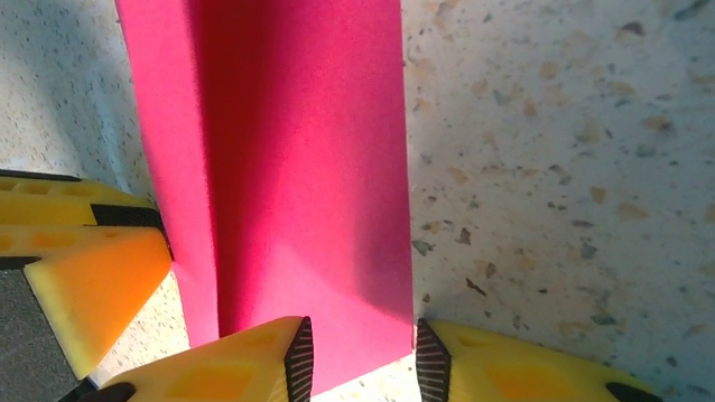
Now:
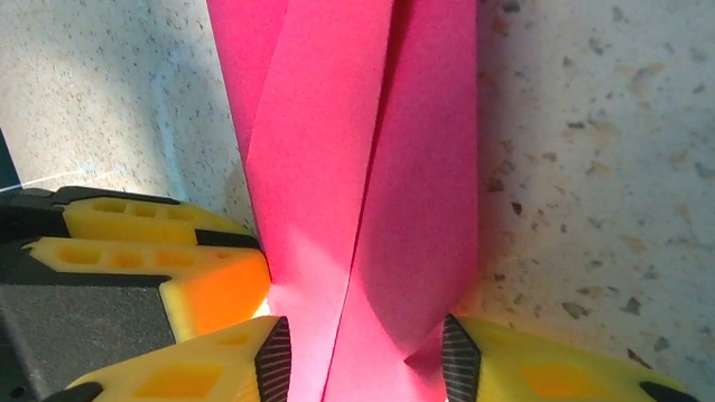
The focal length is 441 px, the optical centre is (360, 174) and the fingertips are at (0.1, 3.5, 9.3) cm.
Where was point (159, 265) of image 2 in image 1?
[33, 247]
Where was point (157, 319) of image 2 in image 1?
[25, 303]
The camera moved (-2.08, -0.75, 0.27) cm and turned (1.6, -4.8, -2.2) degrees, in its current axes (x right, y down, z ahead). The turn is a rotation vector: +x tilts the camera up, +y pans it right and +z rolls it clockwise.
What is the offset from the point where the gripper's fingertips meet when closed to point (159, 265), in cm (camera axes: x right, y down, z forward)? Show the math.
Match in image 1: (33, 247)
Lens distortion: small
Corrected for the turn = (33, 247) rotated by (-1.6, 4.8, 2.2) degrees = (83, 244)
Disparity in x = 83 − 159 = -76 px
Pixels from centre = 83 − 360 = -277 px
Depth = (focal length × move right − pixels from centre × move ahead) ÷ disparity = (441 × (-2.08) − (-277) × 0.27) ÷ (-76) = (-917.28 − (-74.79)) ÷ (-76) = -842.49 ÷ (-76) = 11.1 cm
Right of the camera = (x − centre x) × depth ÷ focal length = (159 − 360) × 11.1 ÷ 441 = -5.1 cm
Down from the camera = (y − centre y) × depth ÷ focal length = (265 − 174) × 11.1 ÷ 441 = 2.3 cm
Offset = (right, down, depth) − fingertips = (-5.1, 2.3, 11.1) − (0.1, 3.5, 9.3) = (-5.2, -1.2, 1.8) cm
If I closed now, would that point be between the fingertips? no
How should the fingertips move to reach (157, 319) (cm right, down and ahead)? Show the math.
Match in image 1: (25, 303)
Lens distortion: small
Corrected for the turn = (25, 303) rotated by (-1.6, 4.8, 2.2) degrees = (73, 297)
Disparity in x = 73 − 157 = -84 px
Pixels from centre = 73 − 360 = -287 px
Depth = (focal length × move right − pixels from centre × move ahead) ÷ disparity = (441 × (-2.08) − (-287) × 0.27) ÷ (-84) = (-917.28 − (-77.49)) ÷ (-84) = -839.79 ÷ (-84) = 10.0 cm
Right of the camera = (x − centre x) × depth ÷ focal length = (157 − 360) × 10.0 ÷ 441 = -4.6 cm
Down from the camera = (y − centre y) × depth ÷ focal length = (319 − 174) × 10.0 ÷ 441 = 3.3 cm
Offset = (right, down, depth) − fingertips = (-4.6, 3.3, 10.0) − (0.1, 3.5, 9.3) = (-4.7, -0.2, 0.7) cm
If I closed now, would that point be between the fingertips? maybe
